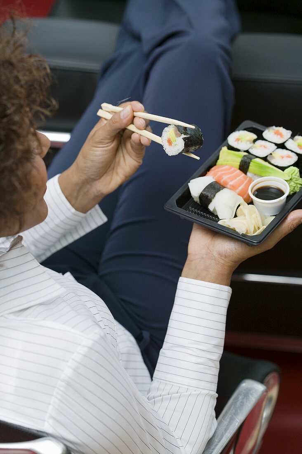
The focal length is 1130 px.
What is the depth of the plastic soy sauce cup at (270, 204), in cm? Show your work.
Edges: (248, 192), (289, 192)
Actual span ≈ 4.9 cm
Apparent span = 289 - 248 = 41 px
Depth = focal length × actual span / apparent span = 1130 × 4.9 / 41 = 135.0 cm
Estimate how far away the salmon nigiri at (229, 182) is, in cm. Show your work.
Edges: (208, 171), (251, 200)
Actual span ≈ 6.2 cm
Apparent span = √((251 - 208)² + (200 - 171)²) = 52 px
Depth = focal length × actual span / apparent span = 1130 × 6.2 / 52 = 134.7 cm
